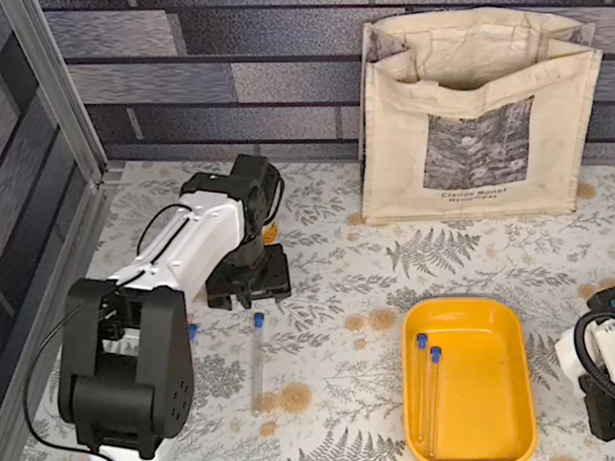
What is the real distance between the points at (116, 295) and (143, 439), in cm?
12.0
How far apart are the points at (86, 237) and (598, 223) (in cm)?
85.7
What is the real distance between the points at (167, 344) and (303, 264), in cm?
55.6
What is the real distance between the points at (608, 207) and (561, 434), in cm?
42.8
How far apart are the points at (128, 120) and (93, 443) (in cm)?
75.7
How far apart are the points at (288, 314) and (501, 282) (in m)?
0.33
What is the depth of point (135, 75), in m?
1.13
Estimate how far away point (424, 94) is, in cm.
93.3
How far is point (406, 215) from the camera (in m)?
1.16
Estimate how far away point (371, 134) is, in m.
1.02
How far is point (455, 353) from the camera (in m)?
0.99
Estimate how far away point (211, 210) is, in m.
0.69
